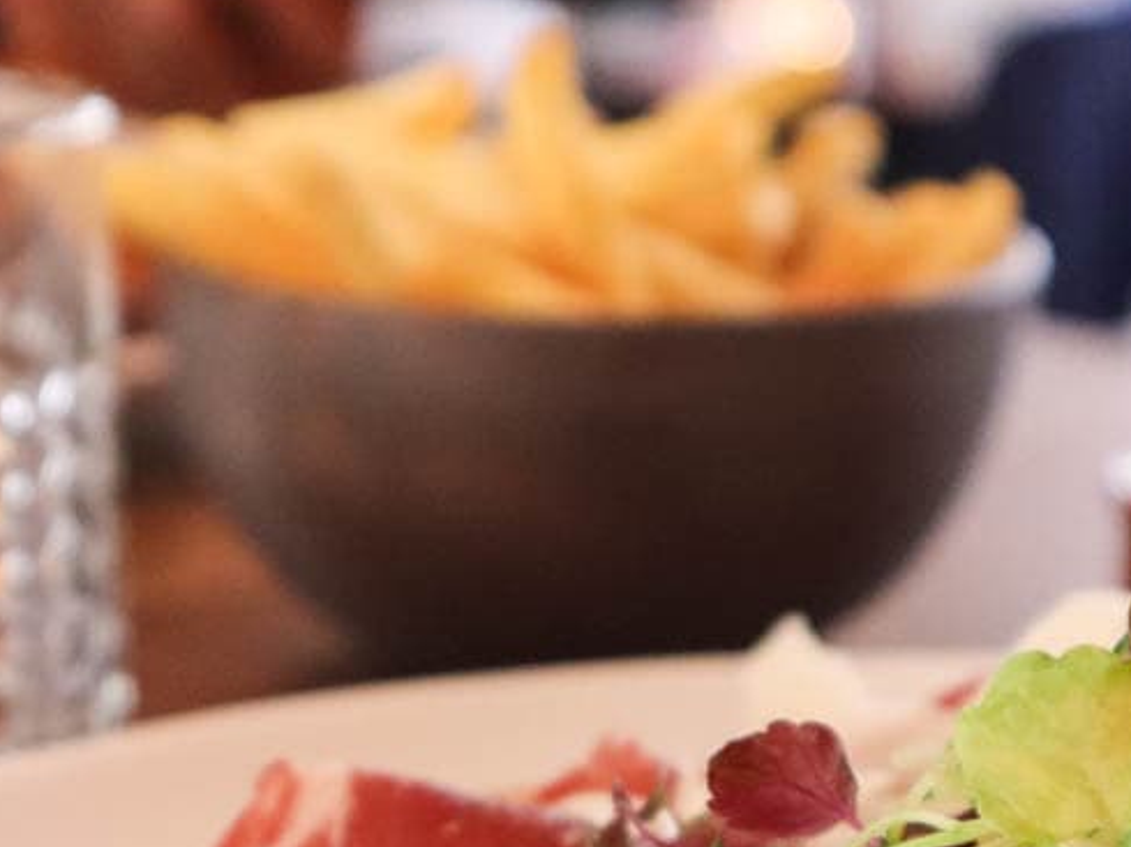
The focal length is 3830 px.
In terms of distance to the camera, between the spot at pixel (1058, 774) and the spot at pixel (282, 409) the larger belongs to the spot at pixel (282, 409).
Judging by eye, the bowl of french fries at (573, 349) is 49.9cm from the camera.
The spot at pixel (716, 589) appears at a camera distance of 52.3cm.
